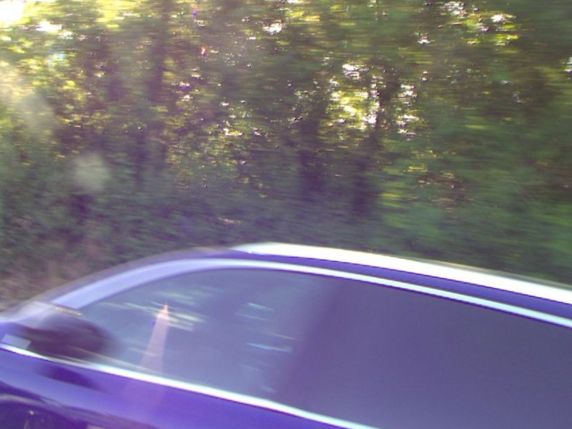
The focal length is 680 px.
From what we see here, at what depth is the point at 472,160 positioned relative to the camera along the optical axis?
589 centimetres

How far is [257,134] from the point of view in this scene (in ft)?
22.1

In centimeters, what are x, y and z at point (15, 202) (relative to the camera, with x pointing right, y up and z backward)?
(-308, 12, -734)

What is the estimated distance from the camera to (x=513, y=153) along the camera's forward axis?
5.64m

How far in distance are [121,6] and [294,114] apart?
194 cm

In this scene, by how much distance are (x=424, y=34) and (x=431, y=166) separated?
3.32 ft

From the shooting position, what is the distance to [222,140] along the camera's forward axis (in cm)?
775

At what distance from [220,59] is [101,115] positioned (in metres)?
3.01

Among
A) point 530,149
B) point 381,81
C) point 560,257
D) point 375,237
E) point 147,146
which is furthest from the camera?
point 147,146

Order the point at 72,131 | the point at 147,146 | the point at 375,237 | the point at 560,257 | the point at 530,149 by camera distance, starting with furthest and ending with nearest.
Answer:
1. the point at 72,131
2. the point at 147,146
3. the point at 530,149
4. the point at 375,237
5. the point at 560,257

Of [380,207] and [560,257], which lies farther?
[380,207]

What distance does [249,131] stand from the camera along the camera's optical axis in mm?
6359

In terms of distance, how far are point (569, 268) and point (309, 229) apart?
81.6 inches

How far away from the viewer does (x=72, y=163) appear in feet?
23.7

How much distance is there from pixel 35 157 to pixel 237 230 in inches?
111

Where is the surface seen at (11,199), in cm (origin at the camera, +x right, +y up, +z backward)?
(-313, 15, -736)

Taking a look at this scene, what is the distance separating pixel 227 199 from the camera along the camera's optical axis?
6.66m

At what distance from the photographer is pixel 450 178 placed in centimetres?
664

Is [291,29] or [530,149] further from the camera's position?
[530,149]

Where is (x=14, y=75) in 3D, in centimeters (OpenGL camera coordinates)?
(-339, 167, -798)

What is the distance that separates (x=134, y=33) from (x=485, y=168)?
318cm

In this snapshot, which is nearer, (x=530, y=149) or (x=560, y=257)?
(x=560, y=257)

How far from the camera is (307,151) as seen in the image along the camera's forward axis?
21.4 feet
